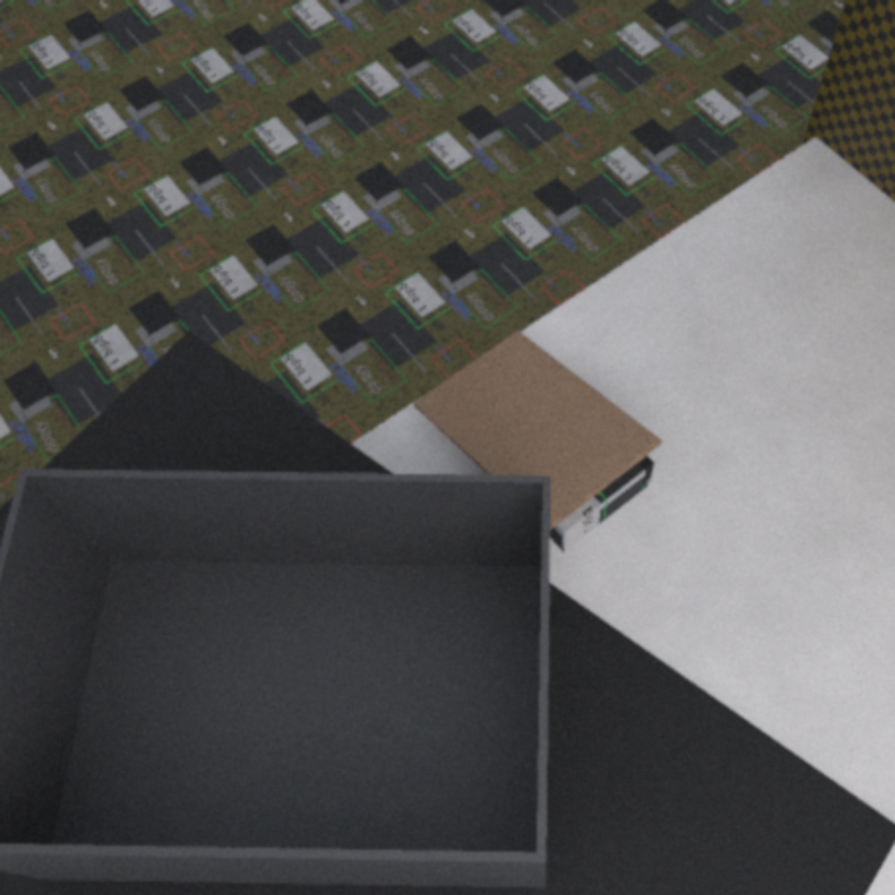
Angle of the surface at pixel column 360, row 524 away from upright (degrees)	0
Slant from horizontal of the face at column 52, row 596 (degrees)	90
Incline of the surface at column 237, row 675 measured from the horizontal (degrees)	0
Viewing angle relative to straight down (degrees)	28
